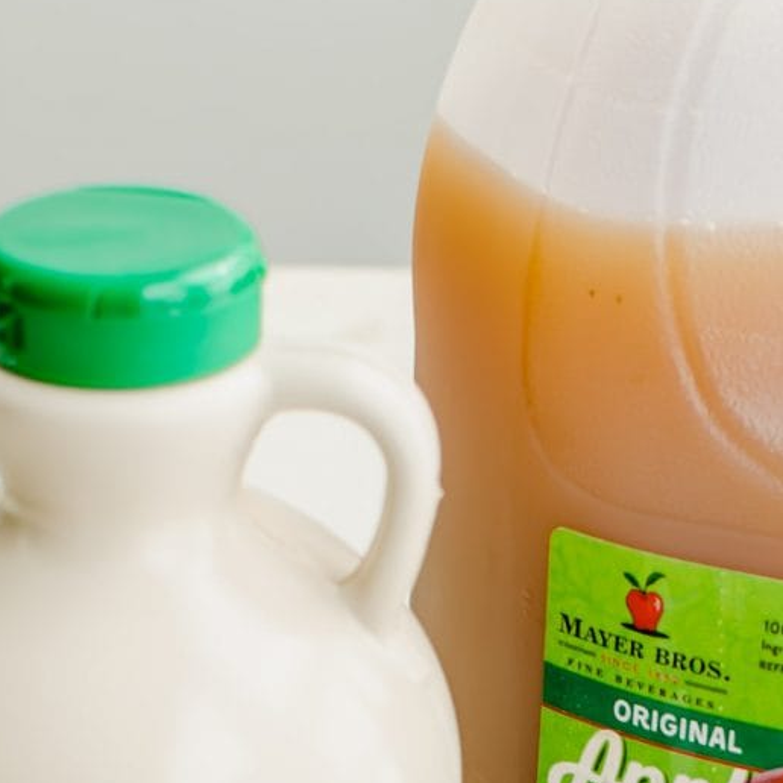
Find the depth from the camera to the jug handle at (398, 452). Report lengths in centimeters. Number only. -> 67.6
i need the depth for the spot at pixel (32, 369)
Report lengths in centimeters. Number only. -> 64.0
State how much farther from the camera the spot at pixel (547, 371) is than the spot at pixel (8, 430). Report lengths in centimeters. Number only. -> 10.7
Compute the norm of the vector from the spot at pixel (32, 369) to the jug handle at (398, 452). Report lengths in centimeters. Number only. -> 6.9
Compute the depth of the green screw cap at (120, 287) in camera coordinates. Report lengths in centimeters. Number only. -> 62.8
